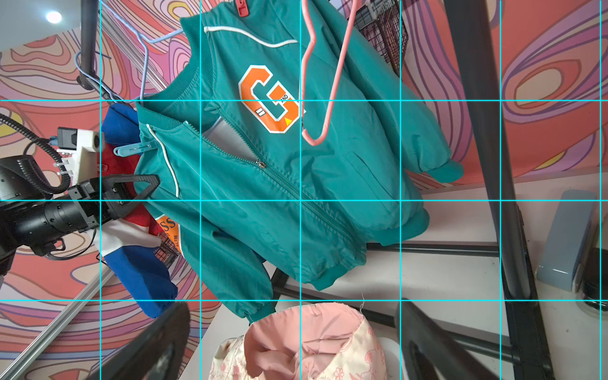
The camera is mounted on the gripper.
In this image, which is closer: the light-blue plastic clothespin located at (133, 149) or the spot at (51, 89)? The light-blue plastic clothespin located at (133, 149)
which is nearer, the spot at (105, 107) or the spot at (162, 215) The spot at (162, 215)
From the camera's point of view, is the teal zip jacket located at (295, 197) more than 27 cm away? Yes
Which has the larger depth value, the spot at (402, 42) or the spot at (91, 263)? The spot at (91, 263)
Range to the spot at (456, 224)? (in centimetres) 49.3 cm
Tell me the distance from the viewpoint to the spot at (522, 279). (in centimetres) 29.1 cm
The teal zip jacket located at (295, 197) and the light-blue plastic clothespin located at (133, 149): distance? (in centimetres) 28.9 cm
